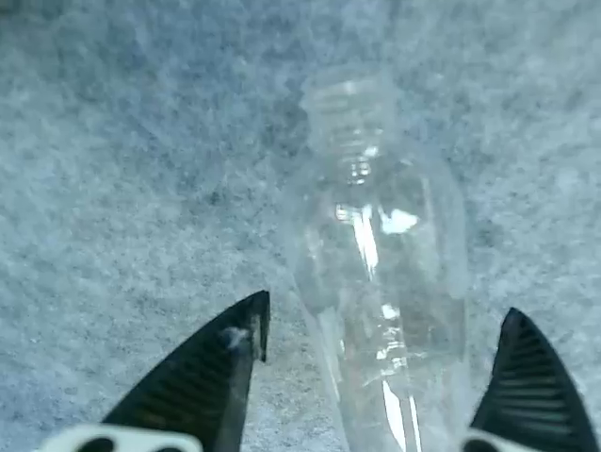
depth to point (499, 388) ... 3.4 inches.
farther of point (232, 156) and point (527, 366) ... Point (232, 156).
viewer distance to point (341, 255) ... 4.8 inches.
dist point (439, 292) to point (465, 156) ... 1.6 inches.
